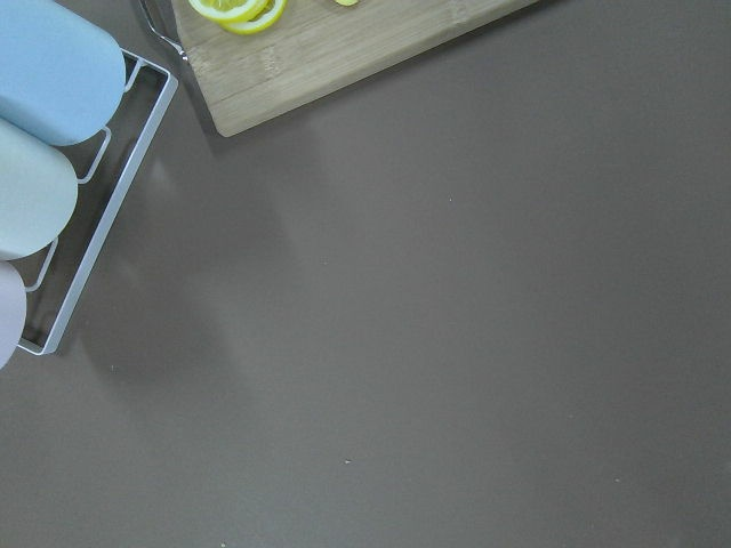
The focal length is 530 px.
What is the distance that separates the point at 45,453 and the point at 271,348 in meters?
0.189

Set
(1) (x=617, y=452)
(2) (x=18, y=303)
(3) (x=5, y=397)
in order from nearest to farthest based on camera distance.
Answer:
(2) (x=18, y=303), (1) (x=617, y=452), (3) (x=5, y=397)

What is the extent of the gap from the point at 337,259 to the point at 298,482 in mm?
163

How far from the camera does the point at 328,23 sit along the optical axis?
0.369 m

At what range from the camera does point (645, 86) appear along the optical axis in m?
0.371

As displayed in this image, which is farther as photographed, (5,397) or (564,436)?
(5,397)

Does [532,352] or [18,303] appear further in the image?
[532,352]

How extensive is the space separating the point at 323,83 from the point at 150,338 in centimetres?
22.3

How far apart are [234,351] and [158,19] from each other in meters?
0.252

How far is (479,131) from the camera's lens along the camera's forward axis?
1.240 feet

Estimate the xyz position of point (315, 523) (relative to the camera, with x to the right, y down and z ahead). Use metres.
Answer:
(-0.036, 0.177, 0.382)

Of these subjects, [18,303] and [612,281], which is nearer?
[18,303]

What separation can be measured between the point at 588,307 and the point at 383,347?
0.147 meters

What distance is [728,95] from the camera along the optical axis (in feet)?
1.205

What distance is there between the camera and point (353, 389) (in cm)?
38.2

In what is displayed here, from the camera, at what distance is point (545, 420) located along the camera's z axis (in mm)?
373

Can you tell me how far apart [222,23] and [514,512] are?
0.395 metres

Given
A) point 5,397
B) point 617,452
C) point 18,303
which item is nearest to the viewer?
point 18,303

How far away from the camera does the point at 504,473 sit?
0.374 m

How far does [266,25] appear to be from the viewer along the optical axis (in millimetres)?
367

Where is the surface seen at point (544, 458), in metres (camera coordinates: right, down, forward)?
(0.125, 0.127, 0.373)

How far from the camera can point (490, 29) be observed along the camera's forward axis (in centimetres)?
37.8

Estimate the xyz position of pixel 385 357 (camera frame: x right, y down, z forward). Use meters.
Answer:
(0.014, 0.058, 0.380)
